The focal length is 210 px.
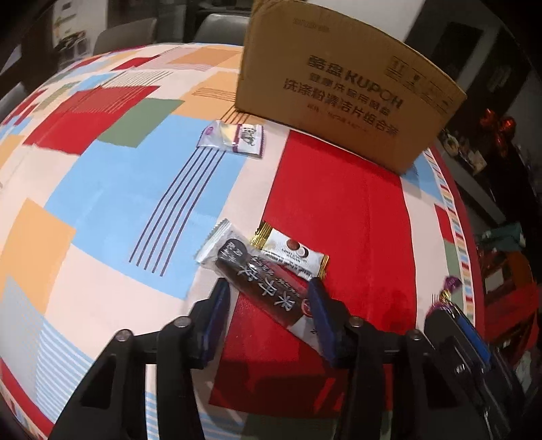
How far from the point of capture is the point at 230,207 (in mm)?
157

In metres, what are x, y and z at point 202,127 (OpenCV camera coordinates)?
(-0.072, -0.112, 0.198)

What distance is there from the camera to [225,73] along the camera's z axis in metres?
0.289

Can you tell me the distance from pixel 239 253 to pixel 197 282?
0.111 ft

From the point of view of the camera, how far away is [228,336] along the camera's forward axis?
0.114 metres

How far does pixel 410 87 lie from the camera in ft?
0.434

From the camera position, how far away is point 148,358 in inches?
2.48

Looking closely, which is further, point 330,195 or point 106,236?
point 330,195

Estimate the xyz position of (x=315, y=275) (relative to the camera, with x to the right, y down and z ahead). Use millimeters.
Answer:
(32, 31, 137)

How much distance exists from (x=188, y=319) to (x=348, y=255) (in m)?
0.129

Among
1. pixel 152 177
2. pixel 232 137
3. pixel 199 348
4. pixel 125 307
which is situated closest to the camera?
pixel 199 348

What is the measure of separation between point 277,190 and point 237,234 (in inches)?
2.41

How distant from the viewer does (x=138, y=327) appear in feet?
0.336

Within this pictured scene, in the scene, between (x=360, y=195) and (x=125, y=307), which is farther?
(x=360, y=195)

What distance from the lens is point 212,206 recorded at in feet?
0.506

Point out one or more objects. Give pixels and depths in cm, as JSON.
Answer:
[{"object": "patterned tablecloth", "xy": [102, 190], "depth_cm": 13.9}, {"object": "dark snack bar", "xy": [264, 281], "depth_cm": 11.9}]

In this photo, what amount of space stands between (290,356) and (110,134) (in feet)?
0.925

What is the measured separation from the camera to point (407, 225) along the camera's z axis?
19.4cm
